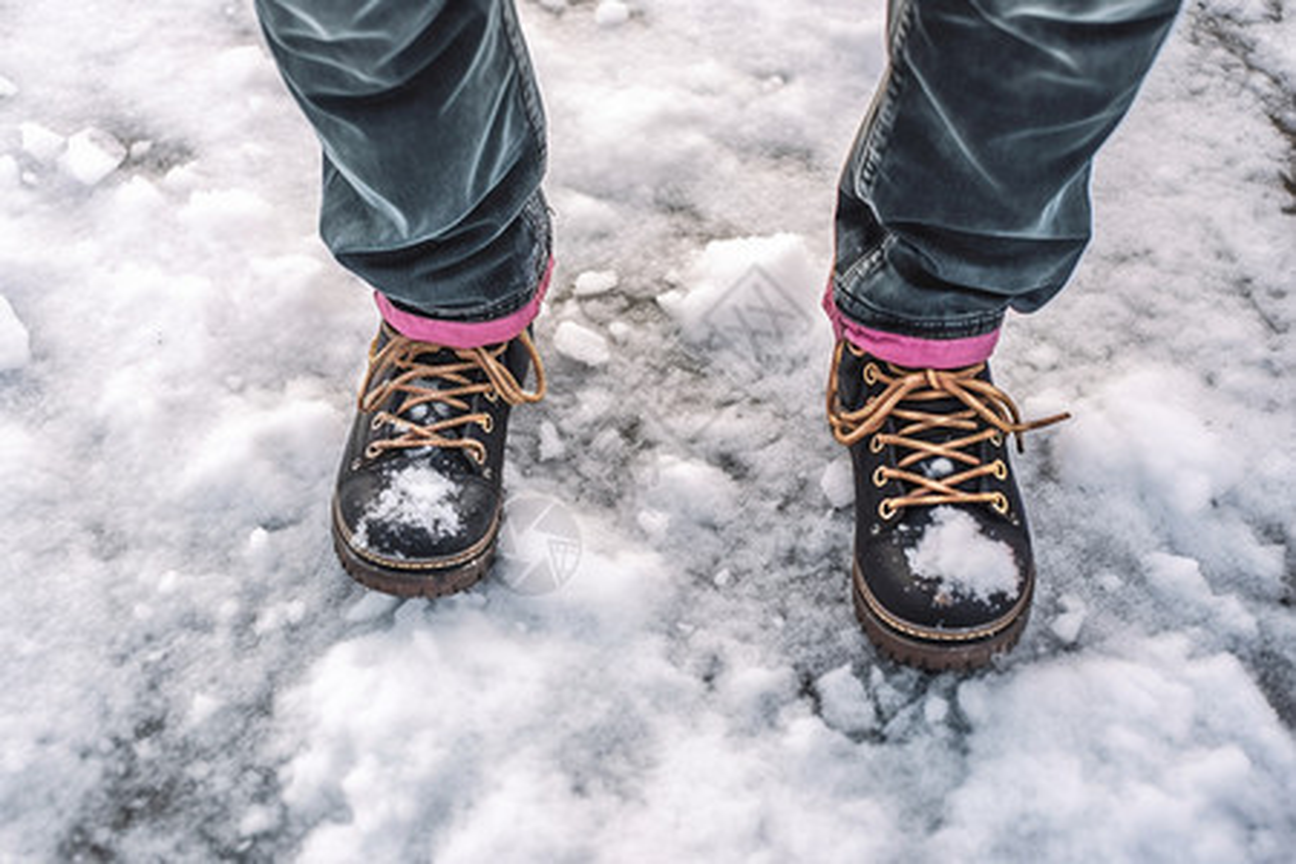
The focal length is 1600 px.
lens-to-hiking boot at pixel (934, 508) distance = 985 mm.
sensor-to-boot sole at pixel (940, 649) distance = 956 mm.
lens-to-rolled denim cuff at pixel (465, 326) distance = 1008 mm.
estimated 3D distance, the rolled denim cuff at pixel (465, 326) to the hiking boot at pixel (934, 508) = 314 mm.
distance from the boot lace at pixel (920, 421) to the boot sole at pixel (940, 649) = 147 mm.
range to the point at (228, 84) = 1290 mm.
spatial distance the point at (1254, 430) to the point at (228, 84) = 826 mm.
